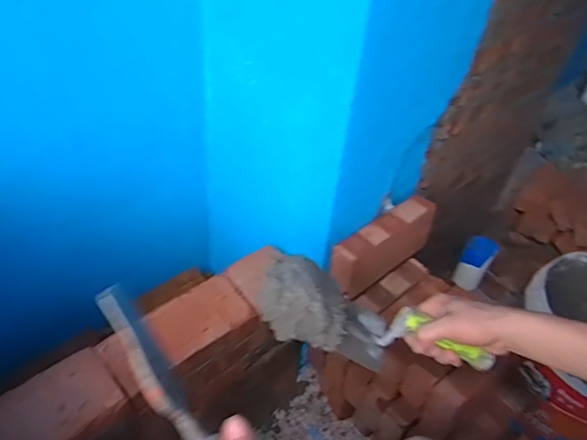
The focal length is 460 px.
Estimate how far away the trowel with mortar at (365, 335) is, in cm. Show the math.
Edges: (270, 265), (489, 370)
Physical span ≈ 30.6 cm
Span in the image = √((489 - 270)² + (370 - 265)²) = 243 px
Depth = focal length × physical span / span in the image = 460 × 30.6 / 243 = 57.9 cm
